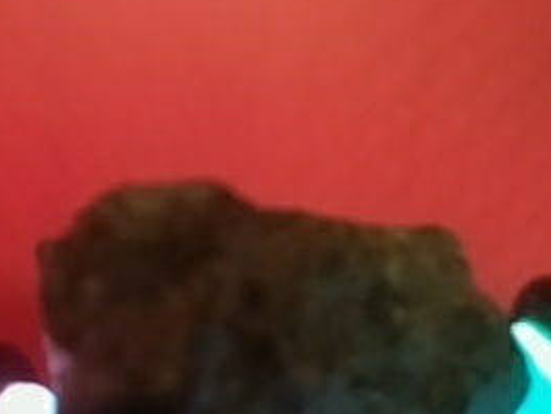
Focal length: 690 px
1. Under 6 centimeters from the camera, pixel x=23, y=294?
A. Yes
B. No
B.
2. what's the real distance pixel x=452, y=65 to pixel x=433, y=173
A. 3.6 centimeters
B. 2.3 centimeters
B.
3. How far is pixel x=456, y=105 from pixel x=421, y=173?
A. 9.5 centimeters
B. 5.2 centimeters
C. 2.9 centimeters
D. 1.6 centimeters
D.
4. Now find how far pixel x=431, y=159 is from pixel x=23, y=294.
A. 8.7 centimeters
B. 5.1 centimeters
A.
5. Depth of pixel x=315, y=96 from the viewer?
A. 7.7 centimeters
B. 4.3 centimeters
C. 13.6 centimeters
C.
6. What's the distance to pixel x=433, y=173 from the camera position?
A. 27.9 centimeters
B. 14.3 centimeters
B.
